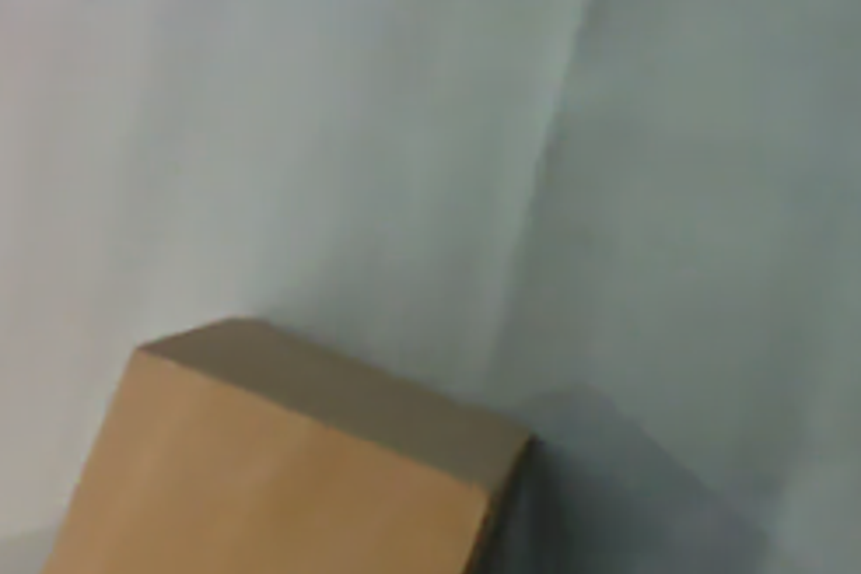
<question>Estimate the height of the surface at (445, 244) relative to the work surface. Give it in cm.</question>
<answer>around 0.0 cm</answer>
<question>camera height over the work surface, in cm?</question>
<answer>around 28.5 cm</answer>
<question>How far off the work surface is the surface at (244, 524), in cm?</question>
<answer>around 7.4 cm</answer>
